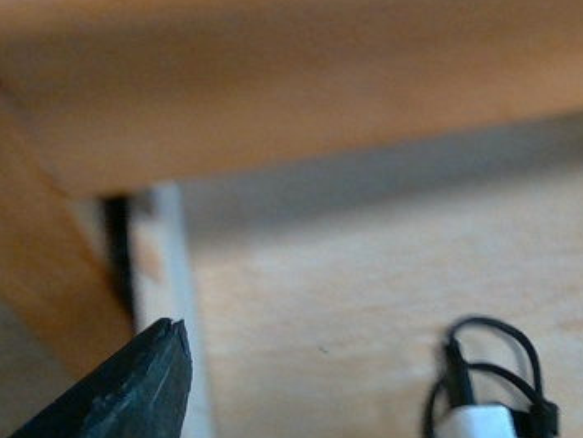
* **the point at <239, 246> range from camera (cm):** 31.7
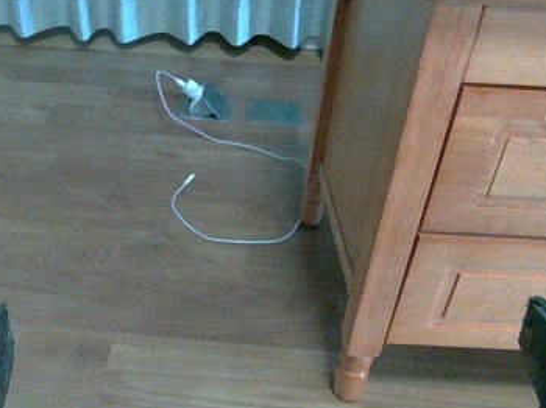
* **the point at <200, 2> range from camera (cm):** 158.5
